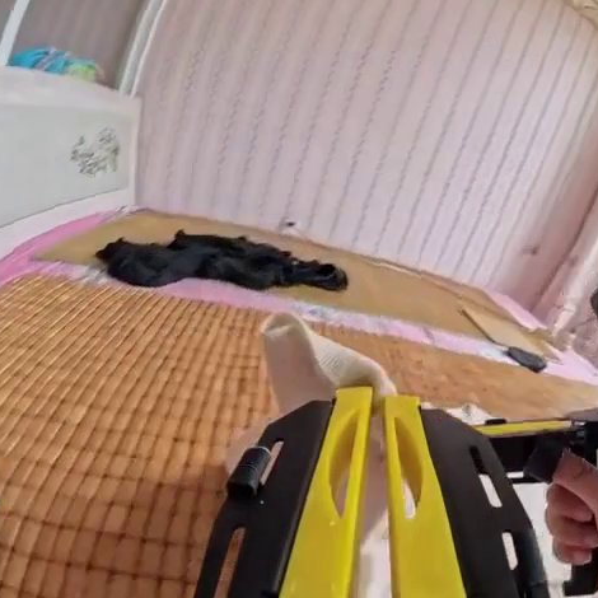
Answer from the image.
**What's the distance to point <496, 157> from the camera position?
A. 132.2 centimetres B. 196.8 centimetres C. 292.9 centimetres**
B. 196.8 centimetres

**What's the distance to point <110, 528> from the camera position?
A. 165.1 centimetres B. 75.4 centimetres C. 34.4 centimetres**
C. 34.4 centimetres

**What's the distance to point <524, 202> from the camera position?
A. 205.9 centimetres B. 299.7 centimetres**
A. 205.9 centimetres

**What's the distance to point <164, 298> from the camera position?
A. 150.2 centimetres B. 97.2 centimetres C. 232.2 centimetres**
B. 97.2 centimetres

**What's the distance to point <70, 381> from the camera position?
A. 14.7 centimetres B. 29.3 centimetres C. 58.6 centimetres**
C. 58.6 centimetres

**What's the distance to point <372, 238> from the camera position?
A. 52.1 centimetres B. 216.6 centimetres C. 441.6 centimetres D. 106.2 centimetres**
B. 216.6 centimetres

